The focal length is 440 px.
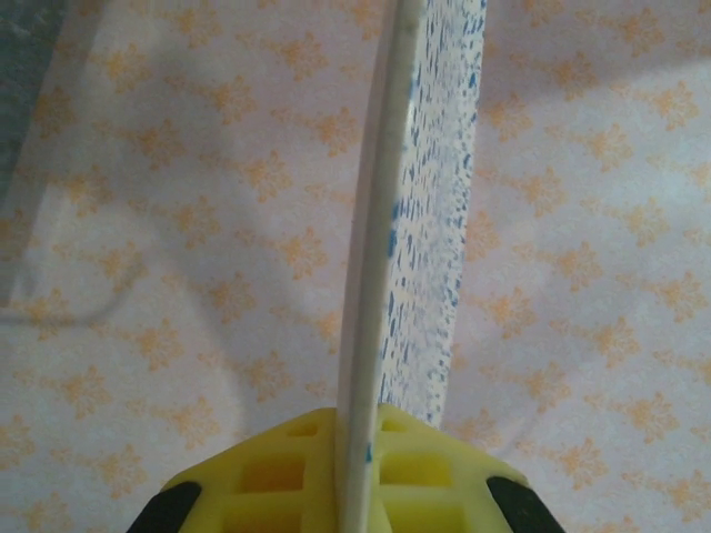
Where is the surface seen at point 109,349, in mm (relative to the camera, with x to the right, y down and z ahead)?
(-265, 90, 477)

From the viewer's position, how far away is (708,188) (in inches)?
19.69

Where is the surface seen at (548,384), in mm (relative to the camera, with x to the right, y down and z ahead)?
(224, 132, 490)

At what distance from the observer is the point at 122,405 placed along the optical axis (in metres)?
0.476

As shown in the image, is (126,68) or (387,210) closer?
(387,210)

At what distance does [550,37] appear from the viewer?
50.3 cm

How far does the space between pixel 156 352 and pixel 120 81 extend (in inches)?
11.99

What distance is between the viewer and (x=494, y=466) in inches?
2.57

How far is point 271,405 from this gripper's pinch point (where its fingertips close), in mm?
416

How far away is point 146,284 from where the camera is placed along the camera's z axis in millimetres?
480

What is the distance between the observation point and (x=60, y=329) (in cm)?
47.5

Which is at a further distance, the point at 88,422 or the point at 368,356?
the point at 88,422

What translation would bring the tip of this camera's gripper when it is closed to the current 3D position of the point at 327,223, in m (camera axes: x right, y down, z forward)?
(-0.027, -0.084, 0.396)

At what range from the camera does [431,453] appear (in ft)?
0.231

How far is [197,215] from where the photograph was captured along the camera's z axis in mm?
484

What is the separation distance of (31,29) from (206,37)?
0.166m

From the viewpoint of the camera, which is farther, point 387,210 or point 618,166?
point 618,166

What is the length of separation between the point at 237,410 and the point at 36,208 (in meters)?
0.314

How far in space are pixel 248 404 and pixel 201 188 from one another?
0.246 meters

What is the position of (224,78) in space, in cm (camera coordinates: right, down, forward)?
(-14.1, -21.3, 48.9)

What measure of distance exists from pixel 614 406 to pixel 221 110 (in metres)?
0.555

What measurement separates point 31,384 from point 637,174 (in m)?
0.719

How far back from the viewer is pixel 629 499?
1.598ft

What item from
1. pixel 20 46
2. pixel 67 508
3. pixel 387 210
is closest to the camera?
pixel 387 210

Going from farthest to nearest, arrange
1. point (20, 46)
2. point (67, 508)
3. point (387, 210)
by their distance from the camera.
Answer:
point (67, 508)
point (20, 46)
point (387, 210)

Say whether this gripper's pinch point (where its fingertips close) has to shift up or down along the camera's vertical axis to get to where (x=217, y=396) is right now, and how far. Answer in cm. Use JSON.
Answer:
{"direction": "down", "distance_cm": 10.8}

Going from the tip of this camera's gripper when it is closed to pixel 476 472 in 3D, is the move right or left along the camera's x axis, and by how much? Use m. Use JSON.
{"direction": "right", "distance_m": 0.017}
